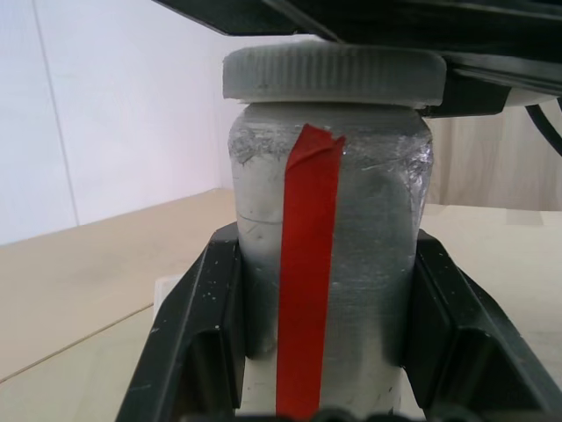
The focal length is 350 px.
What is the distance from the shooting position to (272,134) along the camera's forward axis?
0.063 metres

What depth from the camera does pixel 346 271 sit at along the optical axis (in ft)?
0.214

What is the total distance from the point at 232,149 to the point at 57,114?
0.723m

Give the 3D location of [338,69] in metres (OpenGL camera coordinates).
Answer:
(0.009, 0.025, -0.059)

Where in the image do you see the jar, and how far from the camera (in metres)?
(352, 264), 0.065 metres

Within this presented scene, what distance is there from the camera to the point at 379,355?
0.238ft

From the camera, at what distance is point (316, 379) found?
7.2cm

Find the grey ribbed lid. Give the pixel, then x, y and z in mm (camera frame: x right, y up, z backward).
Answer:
(334, 75), at (9, 24, -60)

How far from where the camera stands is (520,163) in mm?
809

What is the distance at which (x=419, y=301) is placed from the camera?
0.069 m

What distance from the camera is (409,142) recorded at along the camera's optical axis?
6.2cm

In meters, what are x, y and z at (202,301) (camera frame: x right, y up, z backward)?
(-0.015, -0.016, -0.062)

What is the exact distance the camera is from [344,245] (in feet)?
0.209

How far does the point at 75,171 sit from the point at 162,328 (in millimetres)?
731

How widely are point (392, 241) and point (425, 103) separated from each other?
0.026 m
